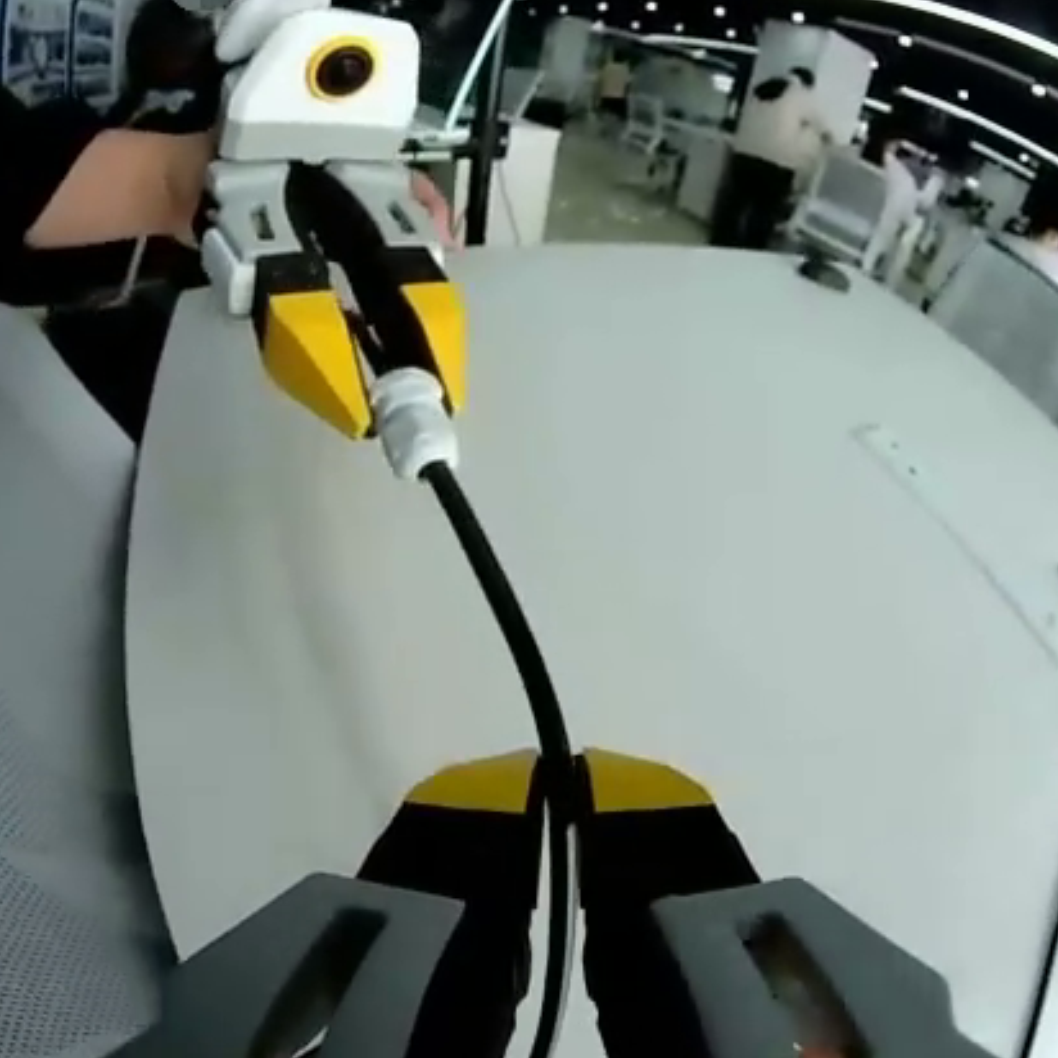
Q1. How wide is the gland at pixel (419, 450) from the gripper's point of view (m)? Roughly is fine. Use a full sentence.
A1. To fit around the gland at pixel (419, 450), the fingers should spread 0.02 metres.

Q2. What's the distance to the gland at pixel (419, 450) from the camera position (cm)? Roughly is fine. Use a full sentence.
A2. The z-distance from the camera to the gland at pixel (419, 450) is 14 centimetres.

